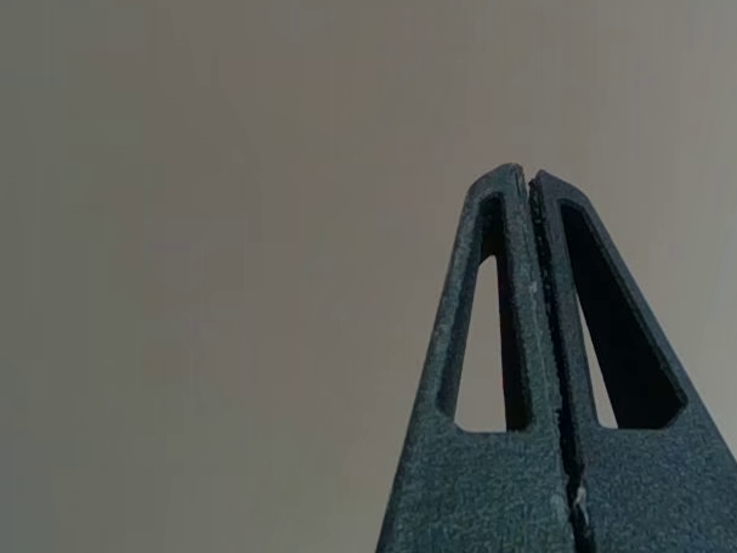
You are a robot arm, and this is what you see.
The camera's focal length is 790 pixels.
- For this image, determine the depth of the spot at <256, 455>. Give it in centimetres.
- roughly 53 centimetres
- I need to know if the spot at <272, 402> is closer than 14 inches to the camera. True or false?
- false
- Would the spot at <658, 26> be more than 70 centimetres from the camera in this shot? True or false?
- false
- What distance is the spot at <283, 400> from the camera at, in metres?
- roughly 0.50 metres
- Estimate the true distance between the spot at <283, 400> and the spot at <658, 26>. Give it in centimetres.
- roughly 31 centimetres
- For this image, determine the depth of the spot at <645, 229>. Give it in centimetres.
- roughly 41 centimetres
